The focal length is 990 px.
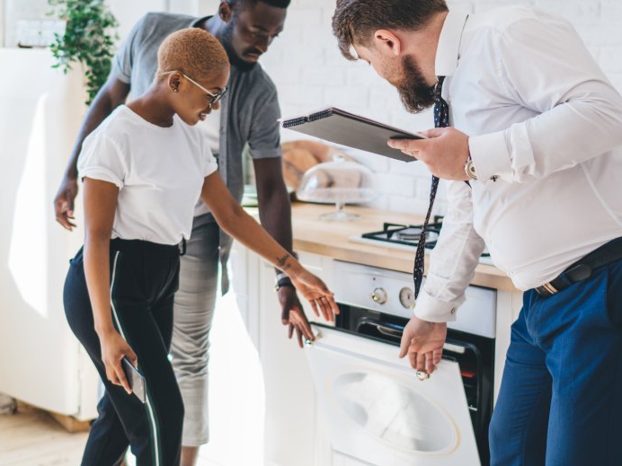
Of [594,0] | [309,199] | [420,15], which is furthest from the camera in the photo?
[309,199]

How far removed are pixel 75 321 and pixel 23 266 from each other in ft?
4.66

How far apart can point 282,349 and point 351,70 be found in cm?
107

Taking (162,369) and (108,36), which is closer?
(162,369)

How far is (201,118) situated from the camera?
2.30 metres

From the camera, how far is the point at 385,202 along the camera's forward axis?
135 inches

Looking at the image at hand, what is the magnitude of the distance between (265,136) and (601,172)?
1209mm

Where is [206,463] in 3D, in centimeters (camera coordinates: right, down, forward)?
(-35, 77, 334)

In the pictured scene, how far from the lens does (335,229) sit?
2.98 meters

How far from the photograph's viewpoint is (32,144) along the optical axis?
355 centimetres

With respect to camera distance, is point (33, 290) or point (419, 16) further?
point (33, 290)

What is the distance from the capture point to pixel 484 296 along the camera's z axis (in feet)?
7.80

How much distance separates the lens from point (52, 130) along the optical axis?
3489 millimetres

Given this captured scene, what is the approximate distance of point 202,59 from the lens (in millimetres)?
2189

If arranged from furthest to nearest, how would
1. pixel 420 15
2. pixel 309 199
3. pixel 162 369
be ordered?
1. pixel 309 199
2. pixel 162 369
3. pixel 420 15

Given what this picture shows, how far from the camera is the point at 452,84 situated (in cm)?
180

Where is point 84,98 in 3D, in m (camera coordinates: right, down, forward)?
(-0.80, -0.48, 3.52)

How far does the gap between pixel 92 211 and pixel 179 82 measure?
34 centimetres

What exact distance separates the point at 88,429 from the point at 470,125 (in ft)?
8.08

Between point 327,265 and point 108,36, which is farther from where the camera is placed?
point 108,36

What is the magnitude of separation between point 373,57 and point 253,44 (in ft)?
2.50

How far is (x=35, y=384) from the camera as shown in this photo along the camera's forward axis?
3.73m

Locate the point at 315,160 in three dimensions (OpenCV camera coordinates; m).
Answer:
(0.02, -0.26, 3.55)
